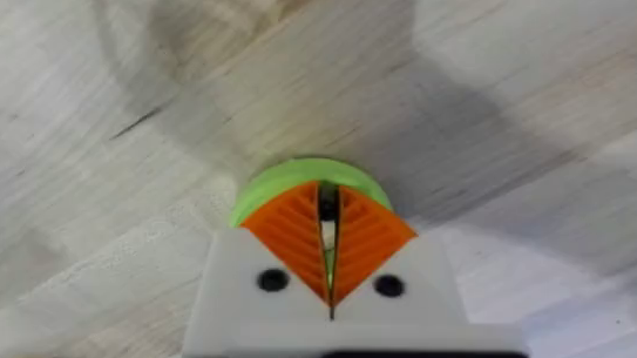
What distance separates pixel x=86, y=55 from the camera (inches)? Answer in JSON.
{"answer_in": 7.4}
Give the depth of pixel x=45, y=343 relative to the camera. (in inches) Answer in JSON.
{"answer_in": 11.3}
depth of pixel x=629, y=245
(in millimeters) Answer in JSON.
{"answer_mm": 248}
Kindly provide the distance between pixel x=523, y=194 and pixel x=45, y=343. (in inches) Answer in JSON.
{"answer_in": 12.3}
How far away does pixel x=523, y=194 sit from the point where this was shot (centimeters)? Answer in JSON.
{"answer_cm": 22.9}
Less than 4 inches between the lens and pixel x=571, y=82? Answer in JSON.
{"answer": false}
